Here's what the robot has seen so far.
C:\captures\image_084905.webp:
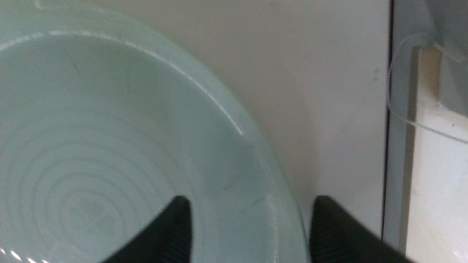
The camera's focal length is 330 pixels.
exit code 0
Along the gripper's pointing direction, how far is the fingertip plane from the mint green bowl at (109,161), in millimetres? 43 millimeters from the fingertips.
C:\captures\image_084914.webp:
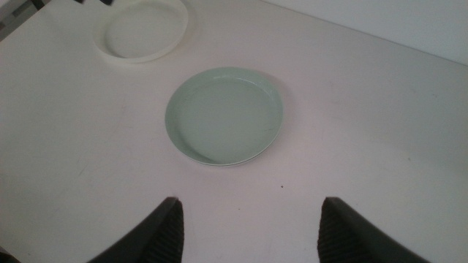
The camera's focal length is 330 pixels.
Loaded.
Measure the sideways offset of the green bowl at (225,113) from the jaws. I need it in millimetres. 24 millimeters to the left or so.
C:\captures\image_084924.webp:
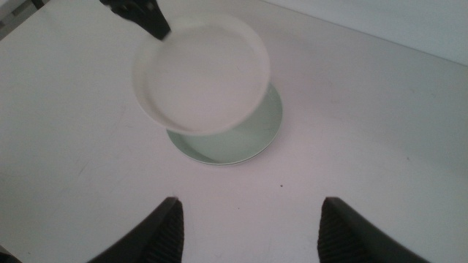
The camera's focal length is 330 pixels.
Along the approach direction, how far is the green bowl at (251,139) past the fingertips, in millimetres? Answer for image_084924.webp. Close to 369 millimeters.
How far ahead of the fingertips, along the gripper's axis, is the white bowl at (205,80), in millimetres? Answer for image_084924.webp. That'd be 345 millimeters.
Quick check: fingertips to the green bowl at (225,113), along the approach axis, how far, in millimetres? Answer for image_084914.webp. About 409 millimeters along the axis.
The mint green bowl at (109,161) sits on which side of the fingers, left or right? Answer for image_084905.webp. Left for the mint green bowl at (109,161).
